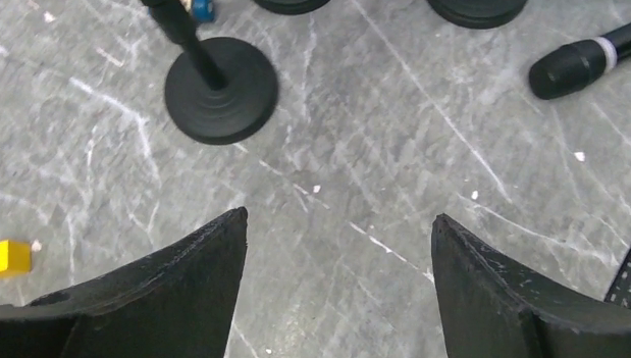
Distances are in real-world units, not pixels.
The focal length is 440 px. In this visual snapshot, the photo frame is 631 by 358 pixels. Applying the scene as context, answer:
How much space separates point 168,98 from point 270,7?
5.58 inches

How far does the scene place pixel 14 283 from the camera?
41.3 cm

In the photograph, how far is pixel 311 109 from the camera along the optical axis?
430mm

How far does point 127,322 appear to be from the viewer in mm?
76

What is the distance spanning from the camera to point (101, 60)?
0.476 metres

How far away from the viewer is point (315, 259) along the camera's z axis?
1.266 ft

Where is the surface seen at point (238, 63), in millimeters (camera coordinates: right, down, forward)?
(-75, -113, 437)

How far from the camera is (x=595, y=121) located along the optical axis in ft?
1.284

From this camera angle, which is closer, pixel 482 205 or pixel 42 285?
pixel 482 205

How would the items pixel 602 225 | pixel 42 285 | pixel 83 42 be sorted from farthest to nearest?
pixel 83 42 > pixel 42 285 > pixel 602 225

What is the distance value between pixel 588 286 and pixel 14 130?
55.6 cm

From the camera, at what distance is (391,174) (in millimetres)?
400

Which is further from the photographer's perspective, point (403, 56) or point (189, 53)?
point (403, 56)

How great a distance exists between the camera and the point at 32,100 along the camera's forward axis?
471 millimetres

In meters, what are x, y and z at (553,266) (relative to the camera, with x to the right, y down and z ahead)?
(0.203, 0.075, 0.358)

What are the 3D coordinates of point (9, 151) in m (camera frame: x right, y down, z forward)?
(-0.297, -0.027, 0.455)

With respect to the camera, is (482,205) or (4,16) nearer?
(482,205)

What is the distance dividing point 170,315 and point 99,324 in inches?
1.00

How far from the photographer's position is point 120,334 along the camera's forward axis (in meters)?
0.074

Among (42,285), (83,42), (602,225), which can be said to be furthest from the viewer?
(83,42)

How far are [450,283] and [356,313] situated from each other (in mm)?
265

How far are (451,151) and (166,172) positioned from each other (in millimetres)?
267

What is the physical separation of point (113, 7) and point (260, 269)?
0.335 m
